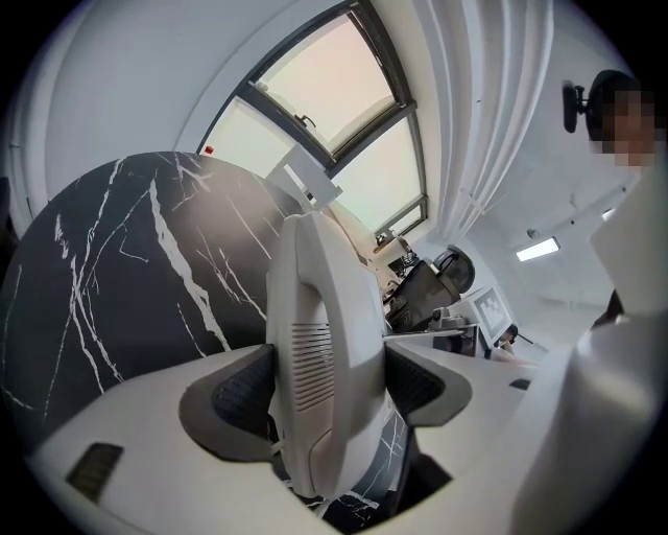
the spot at <377, 165> depth from viewpoint = 138 cm
dist the spot at <216, 183> to the spot at <303, 152> = 53 cm
depth at the spot at <374, 182> = 156 cm
the spot at <305, 255> / the spot at <262, 159> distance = 118 cm
the spot at <262, 159> depth from viewpoint = 92 cm
more distant: the spot at <216, 183> or the spot at <277, 159> = The spot at <277, 159>
the spot at <303, 152> range from camera = 63 cm
camera-to-spot at <305, 255> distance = 11 cm
